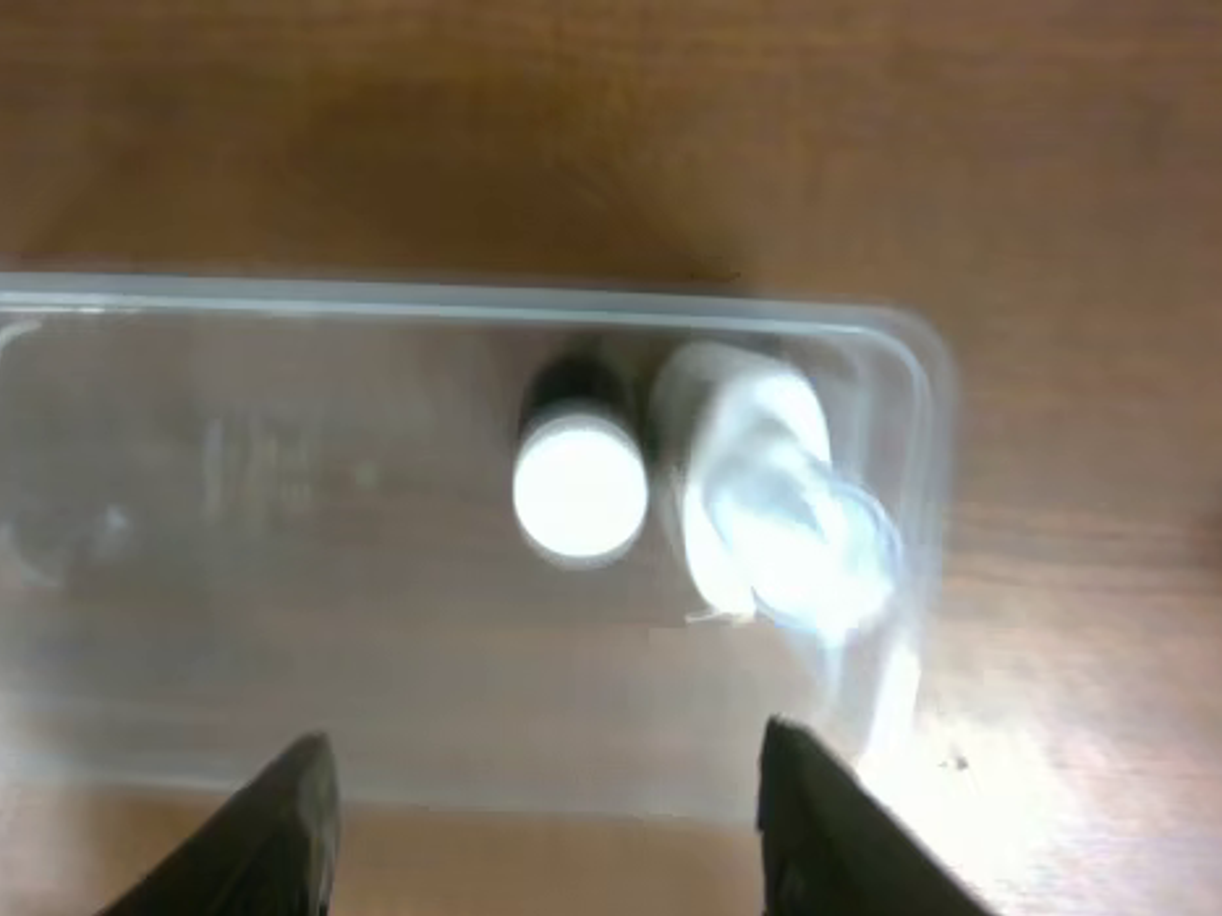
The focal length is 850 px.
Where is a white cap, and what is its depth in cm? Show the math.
Pixel: (579, 475)
Opposite edges: (580, 412), (580, 563)
Apparent size = 563 - 412 = 151 px
Real size ≈ 3.4 cm
Distance = focal length · real size / apparent size = 850 · 3.4 / 151 = 19.1 cm
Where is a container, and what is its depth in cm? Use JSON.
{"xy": [108, 540], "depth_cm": 32.2}
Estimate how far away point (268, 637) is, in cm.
32.7
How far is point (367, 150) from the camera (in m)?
0.287
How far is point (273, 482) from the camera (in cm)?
31.3
